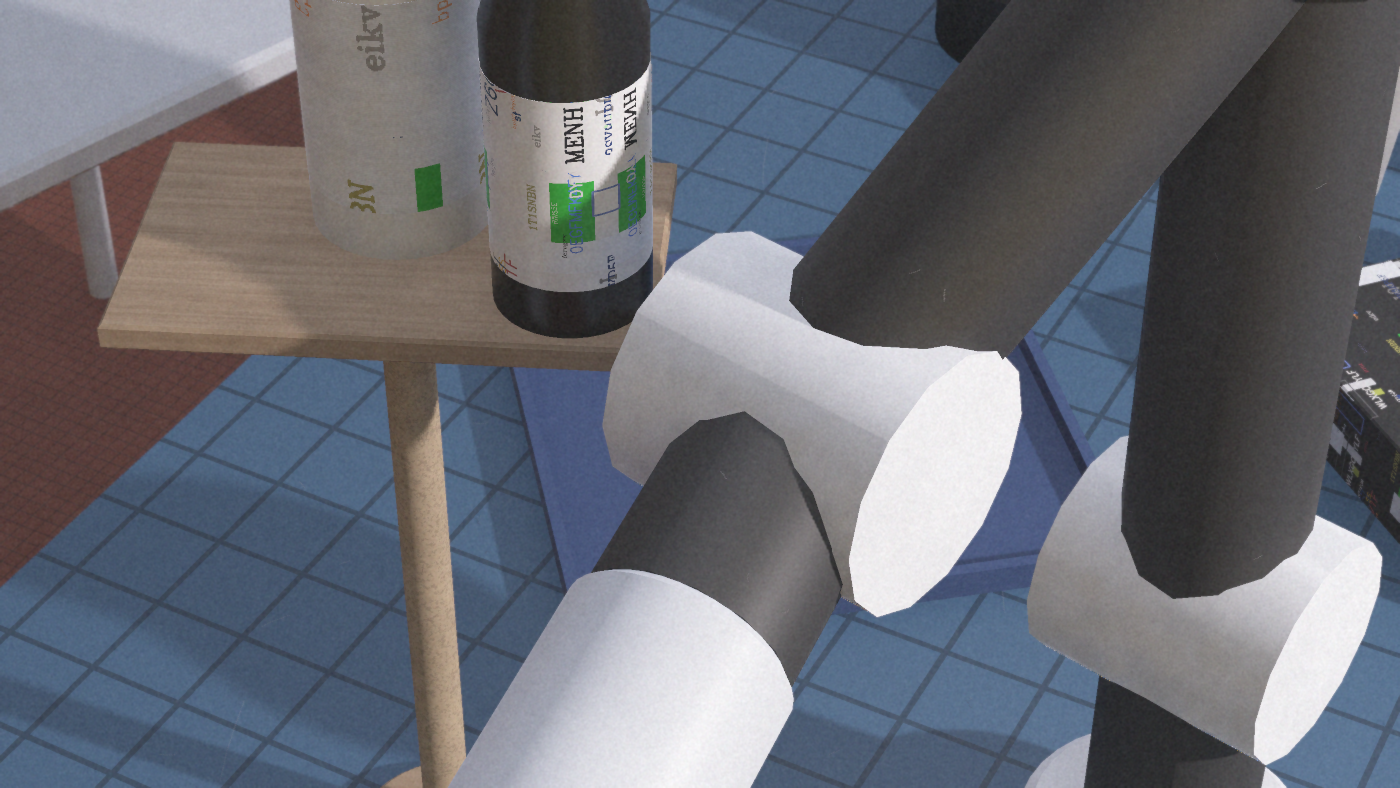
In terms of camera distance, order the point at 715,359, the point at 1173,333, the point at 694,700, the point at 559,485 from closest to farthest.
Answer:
the point at 694,700 → the point at 715,359 → the point at 1173,333 → the point at 559,485

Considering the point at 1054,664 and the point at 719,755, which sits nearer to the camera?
the point at 719,755

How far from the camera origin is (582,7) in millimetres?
625

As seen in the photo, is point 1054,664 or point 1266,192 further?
point 1054,664

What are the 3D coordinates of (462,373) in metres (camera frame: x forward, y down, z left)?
(1.060, -0.008, 0.095)

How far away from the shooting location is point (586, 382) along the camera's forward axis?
1.05 metres

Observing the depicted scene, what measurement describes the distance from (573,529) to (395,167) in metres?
0.32

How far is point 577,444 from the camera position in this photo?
1021mm

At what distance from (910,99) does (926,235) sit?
61.7 cm

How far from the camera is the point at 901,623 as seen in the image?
0.95 meters

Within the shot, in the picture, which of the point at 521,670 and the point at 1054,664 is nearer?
the point at 521,670

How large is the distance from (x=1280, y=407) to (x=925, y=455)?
12.0 centimetres

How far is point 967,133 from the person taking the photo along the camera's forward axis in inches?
23.96

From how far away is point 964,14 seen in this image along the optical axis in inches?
48.25

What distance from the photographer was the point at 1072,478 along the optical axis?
3.302 feet

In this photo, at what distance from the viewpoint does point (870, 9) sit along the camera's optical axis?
1281 mm

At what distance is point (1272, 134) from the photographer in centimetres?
63.2

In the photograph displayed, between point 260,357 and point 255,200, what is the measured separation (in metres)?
0.34

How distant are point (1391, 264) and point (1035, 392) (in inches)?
6.01

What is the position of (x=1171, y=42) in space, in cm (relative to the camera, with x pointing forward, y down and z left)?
(59.4, -7.9, -10.6)

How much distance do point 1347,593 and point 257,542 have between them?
420mm

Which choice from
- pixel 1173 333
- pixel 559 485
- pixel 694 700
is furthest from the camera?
pixel 559 485

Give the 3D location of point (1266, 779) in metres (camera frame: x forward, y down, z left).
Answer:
(0.844, 0.123, -0.181)
